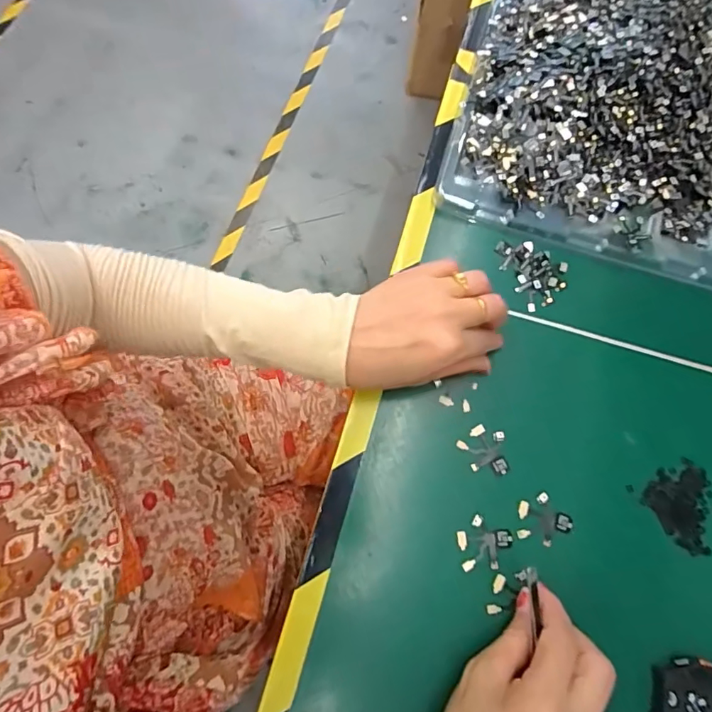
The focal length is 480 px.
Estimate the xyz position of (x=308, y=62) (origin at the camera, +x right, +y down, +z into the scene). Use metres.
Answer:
(-0.145, -0.896, 1.383)

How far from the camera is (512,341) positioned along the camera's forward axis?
1.176 feet

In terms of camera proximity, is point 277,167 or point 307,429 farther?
point 277,167

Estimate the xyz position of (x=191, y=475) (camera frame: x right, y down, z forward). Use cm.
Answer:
(-14.3, 10.3, 43.2)

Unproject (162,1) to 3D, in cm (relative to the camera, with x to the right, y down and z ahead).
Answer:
(-59.0, -108.2, 137.0)

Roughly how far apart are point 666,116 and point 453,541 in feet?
1.25

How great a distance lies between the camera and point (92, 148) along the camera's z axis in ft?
4.02

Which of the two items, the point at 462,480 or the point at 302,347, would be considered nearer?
the point at 302,347

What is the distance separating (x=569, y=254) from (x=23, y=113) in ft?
4.96

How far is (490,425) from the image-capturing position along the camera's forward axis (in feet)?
1.12

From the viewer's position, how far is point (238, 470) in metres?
0.47

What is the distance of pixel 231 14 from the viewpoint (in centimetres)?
138.5

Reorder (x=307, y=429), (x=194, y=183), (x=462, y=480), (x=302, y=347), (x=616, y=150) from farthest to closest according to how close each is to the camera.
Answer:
(x=194, y=183) → (x=307, y=429) → (x=616, y=150) → (x=462, y=480) → (x=302, y=347)

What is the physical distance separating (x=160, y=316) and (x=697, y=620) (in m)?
0.39

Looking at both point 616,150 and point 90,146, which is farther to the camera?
point 90,146

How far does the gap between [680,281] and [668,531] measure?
0.605ft

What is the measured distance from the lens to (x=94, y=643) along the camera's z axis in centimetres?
24.3

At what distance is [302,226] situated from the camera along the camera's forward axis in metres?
1.20

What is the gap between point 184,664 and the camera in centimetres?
41.0

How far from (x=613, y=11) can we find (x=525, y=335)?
1.061 ft

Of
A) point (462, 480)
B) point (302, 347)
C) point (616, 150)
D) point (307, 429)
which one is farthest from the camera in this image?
point (307, 429)

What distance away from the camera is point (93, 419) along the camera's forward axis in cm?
36.0

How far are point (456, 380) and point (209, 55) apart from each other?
55.85 inches
